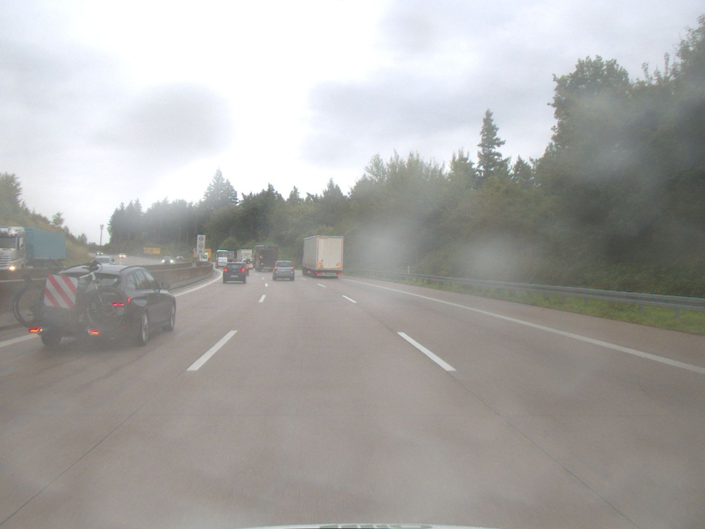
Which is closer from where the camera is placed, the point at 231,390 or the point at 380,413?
the point at 380,413

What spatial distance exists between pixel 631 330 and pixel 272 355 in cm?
954

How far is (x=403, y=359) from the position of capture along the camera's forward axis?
37.8ft

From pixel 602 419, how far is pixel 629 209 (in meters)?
24.2

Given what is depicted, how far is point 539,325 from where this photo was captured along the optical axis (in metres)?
18.1

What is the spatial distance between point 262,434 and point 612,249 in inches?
1237

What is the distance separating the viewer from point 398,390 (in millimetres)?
8582

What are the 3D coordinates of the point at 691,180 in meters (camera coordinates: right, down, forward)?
(12.79, -3.01, 27.10)

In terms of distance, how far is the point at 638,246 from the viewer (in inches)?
1366

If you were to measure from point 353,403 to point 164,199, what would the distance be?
463cm

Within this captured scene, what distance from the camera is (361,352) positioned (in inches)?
474

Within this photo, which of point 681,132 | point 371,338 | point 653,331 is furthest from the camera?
point 681,132

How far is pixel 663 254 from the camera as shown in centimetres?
3116

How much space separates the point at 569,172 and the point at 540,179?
366 cm

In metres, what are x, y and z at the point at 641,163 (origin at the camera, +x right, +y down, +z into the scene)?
(11.05, -3.67, 27.45)

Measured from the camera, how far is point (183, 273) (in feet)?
34.7

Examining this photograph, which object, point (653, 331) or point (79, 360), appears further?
point (653, 331)

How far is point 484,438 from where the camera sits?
622cm

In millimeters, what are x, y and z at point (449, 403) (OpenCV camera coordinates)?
(1058, 1443, 7812)

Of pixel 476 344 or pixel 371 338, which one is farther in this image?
pixel 371 338

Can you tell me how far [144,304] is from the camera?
34.6 ft

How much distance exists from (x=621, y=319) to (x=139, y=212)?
48.4 ft

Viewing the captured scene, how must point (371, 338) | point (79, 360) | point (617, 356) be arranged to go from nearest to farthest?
point (79, 360) < point (617, 356) < point (371, 338)
